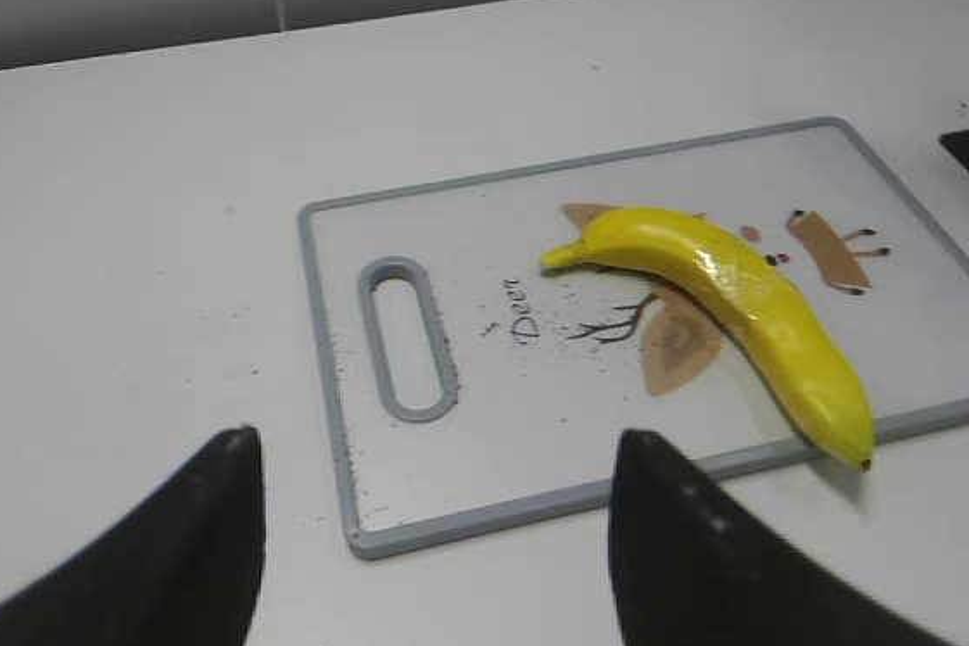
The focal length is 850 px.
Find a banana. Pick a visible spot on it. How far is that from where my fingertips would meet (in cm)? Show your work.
Where the fingertips would meet: at (436, 496), depth ≈ 12.0 cm
Banana: at (683, 249), depth ≈ 44.5 cm
Ahead = object depth - fingertip depth = 44.5 - 12.0 = 32.5 cm
Right of the fingertips ≈ 13.5 cm
Down from the fingertips ≈ -4.2 cm
Straight-line distance = √(ahead² + right² + down²) = √(32.5² + 13.5² + (-4.2)²) = 35.4 cm
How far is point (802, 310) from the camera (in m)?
0.414
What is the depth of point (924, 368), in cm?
42.9
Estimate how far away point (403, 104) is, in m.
0.589
